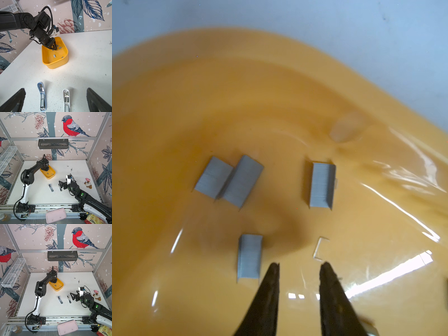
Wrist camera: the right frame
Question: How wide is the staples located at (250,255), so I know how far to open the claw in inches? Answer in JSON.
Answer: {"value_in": 0.5}

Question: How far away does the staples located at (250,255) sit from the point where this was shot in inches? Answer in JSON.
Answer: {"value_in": 4.3}

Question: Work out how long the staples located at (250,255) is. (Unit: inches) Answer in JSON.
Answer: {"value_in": 1.0}

